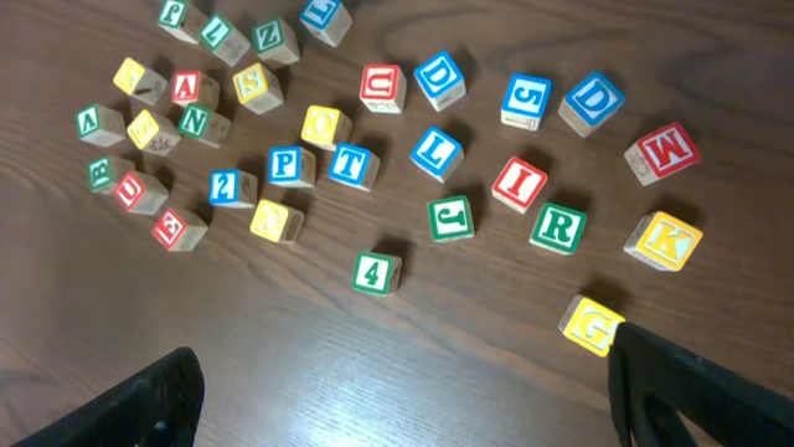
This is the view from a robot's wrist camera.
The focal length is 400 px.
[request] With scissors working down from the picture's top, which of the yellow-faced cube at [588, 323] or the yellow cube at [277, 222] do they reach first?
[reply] The yellow cube
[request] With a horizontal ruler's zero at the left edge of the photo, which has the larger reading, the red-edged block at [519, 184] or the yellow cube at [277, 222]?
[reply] The red-edged block
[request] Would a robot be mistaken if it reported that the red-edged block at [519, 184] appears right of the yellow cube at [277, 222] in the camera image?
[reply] No
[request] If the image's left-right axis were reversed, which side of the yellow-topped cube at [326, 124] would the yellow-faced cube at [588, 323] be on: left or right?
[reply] Left
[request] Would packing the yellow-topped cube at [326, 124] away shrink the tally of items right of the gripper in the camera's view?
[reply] No
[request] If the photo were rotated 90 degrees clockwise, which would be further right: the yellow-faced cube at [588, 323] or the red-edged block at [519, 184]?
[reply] The red-edged block
